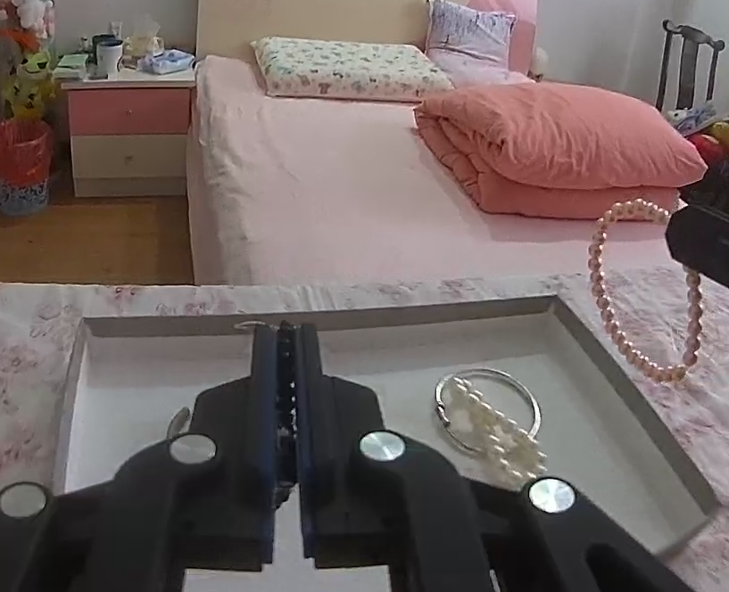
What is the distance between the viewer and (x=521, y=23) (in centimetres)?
215.8

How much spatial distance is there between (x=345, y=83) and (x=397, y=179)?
56.0 centimetres

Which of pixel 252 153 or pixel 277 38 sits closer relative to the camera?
pixel 252 153

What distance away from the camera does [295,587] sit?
0.735 feet

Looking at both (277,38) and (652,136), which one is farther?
(277,38)

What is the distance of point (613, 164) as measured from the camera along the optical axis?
1.206 meters

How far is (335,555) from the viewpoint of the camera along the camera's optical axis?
0.075 metres

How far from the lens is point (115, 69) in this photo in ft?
5.330

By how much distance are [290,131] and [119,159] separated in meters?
0.730

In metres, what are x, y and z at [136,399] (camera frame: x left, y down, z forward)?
(0.126, 0.062, 0.288)

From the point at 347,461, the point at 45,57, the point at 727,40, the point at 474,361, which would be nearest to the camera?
the point at 347,461

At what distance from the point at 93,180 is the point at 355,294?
1.700m

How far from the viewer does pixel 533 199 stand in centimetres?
122.9

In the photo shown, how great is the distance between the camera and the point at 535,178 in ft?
3.843

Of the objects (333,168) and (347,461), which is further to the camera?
(333,168)

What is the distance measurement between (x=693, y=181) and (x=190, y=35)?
6.030 feet

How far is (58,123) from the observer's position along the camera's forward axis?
5.602 ft

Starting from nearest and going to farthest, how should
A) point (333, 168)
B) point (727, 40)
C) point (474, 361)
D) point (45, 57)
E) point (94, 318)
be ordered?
point (94, 318) < point (474, 361) < point (333, 168) < point (45, 57) < point (727, 40)

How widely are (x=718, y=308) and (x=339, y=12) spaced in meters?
1.885

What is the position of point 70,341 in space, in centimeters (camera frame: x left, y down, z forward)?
(18.4, 3.5, 31.2)

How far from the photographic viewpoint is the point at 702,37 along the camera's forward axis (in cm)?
208.0

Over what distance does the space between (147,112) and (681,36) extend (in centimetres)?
243.9

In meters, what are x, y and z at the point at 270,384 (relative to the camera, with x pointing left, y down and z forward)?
(0.017, 0.017, 0.102)
